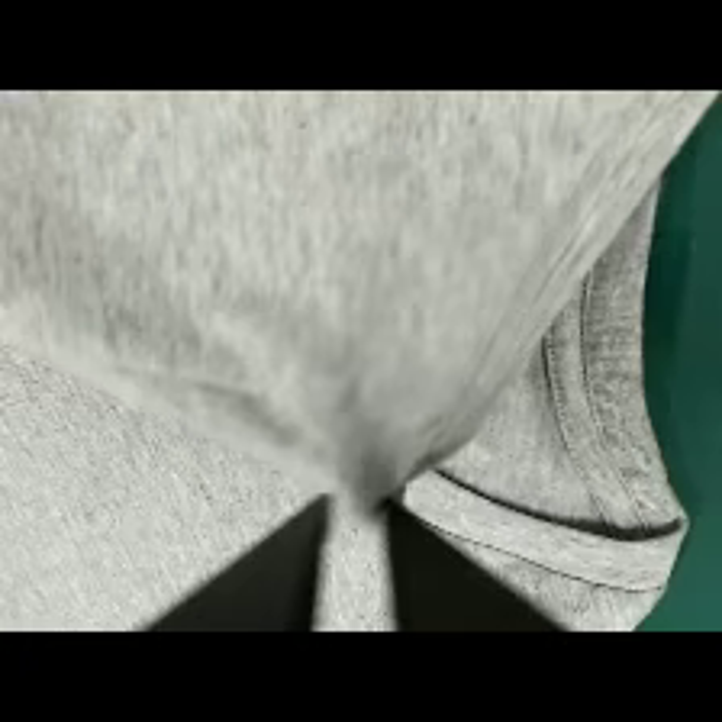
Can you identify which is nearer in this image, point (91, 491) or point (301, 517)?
point (301, 517)

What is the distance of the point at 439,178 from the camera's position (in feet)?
0.53

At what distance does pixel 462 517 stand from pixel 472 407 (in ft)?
0.14

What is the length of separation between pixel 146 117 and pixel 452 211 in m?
0.07

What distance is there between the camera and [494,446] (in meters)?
0.19

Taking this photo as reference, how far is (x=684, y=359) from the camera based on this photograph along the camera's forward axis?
17.7 cm

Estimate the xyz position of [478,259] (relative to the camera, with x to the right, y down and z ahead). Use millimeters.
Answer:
(37, -32, 167)

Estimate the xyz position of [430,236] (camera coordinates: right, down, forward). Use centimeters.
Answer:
(2.6, -3.7, 16.6)

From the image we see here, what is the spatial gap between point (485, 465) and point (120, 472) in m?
0.11

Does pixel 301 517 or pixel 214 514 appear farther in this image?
pixel 214 514

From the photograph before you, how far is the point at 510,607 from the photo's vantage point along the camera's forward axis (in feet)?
0.36

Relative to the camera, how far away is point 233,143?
0.17 m

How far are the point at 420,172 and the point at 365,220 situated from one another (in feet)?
0.05

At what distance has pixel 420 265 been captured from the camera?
0.557ft

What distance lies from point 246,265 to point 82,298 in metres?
0.05

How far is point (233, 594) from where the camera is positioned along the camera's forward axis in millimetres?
116

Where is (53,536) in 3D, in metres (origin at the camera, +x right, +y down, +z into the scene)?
(-0.087, 0.046, 0.249)

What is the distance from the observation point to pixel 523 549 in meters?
0.21

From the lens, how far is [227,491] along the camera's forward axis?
8.70 inches

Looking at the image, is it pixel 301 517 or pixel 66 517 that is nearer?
pixel 301 517

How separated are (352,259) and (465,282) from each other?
0.03m
